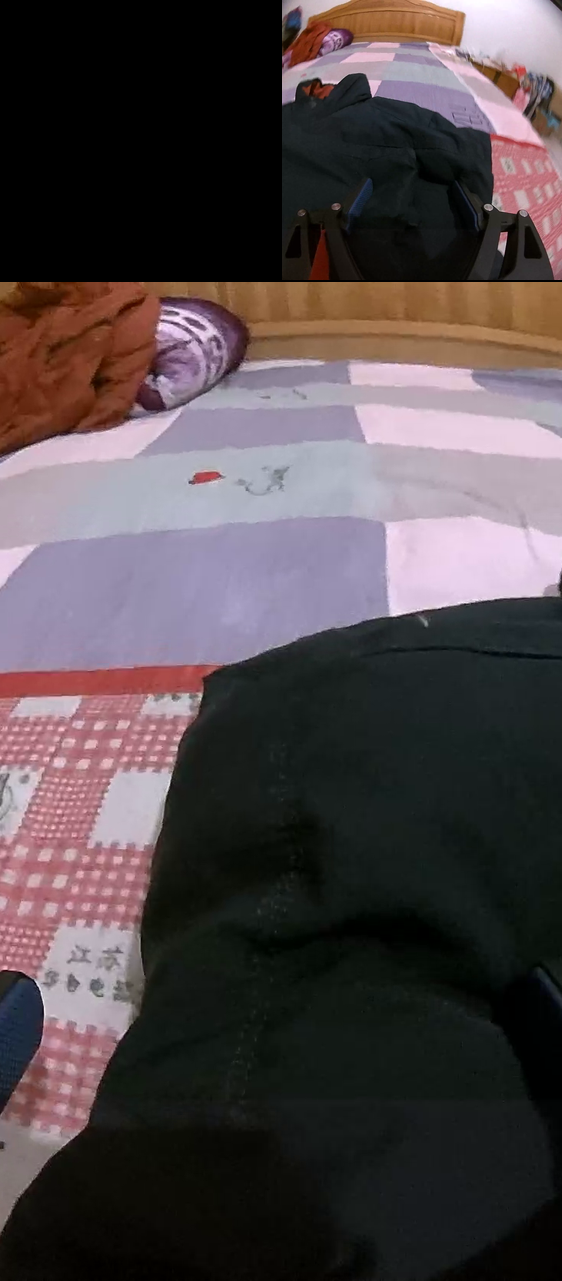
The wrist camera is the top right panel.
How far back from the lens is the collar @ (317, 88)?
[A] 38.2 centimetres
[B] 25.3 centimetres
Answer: [B]
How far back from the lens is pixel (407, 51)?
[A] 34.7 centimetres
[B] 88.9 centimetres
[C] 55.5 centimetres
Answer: [B]
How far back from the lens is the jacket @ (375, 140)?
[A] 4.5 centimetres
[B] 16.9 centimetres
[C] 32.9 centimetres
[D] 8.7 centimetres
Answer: [B]
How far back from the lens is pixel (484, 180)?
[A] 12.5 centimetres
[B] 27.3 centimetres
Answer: [A]
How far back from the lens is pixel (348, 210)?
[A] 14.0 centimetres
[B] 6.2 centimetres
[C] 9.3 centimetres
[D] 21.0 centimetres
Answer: [B]
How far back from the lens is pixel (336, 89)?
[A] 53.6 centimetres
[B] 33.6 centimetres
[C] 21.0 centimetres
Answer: [C]
